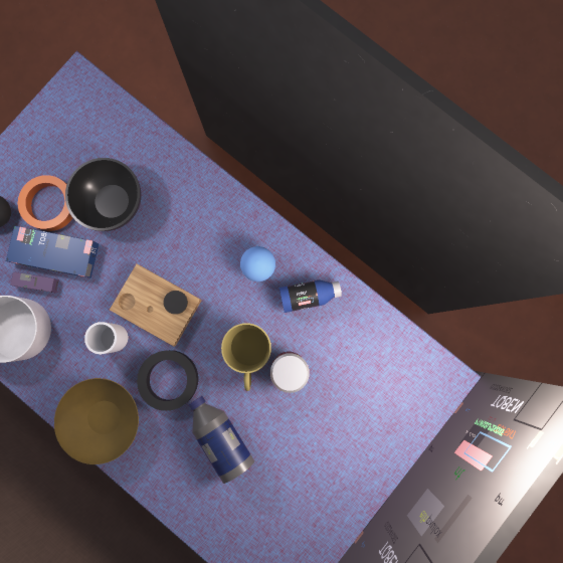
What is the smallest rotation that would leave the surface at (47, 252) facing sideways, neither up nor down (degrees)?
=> 90
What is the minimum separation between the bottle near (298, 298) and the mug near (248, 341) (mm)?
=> 53
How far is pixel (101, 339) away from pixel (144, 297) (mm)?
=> 117
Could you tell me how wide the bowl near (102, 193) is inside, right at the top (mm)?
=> 130
